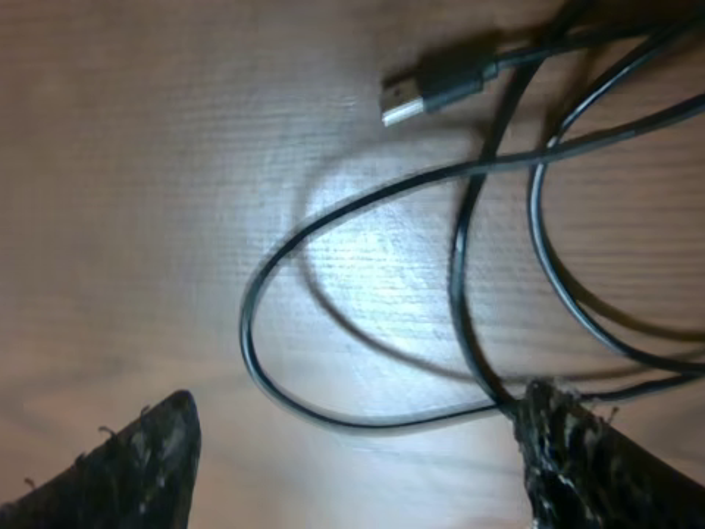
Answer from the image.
Q: How far are the surface at [301, 420] and the surface at [532, 299] from each other, in centimeters?
A: 12.5cm.
Q: How far are the surface at [362, 375] and the surface at [629, 228] from each other, in centimeters?
A: 12.1cm.
Q: How far are the surface at [388, 262] and the surface at [97, 343] from each other, in centimeters?
A: 14.8cm.
Q: Which is farther away in this picture, the surface at [388, 262] or the surface at [576, 165]?
A: The surface at [388, 262].
Q: Are the camera and the surface at [629, 228] more than 8.6cm apart?
A: Yep.
Q: Tell me the distance between the camera and the surface at [301, 420]. I need it in centimeters.
A: 23.4cm.
Q: Say the depth of the surface at [532, 299]. I need it in centimeters.
A: 18.1cm.
Q: I'd like the distance from the camera to the surface at [362, 375]. I need it in centimeters.
A: 21.3cm.
